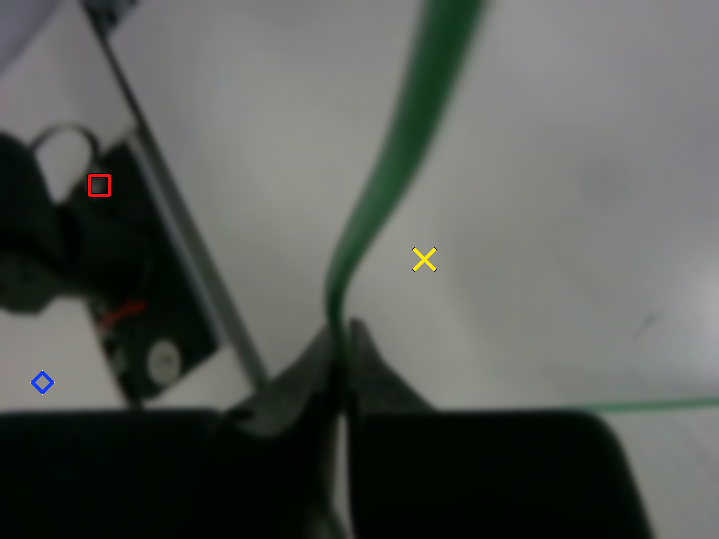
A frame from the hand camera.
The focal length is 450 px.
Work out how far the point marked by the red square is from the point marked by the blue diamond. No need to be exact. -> about 17 centimeters
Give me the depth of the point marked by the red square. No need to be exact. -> about 36 centimeters
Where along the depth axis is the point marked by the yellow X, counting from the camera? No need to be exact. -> about 24 centimeters
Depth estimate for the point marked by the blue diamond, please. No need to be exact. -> about 36 centimeters
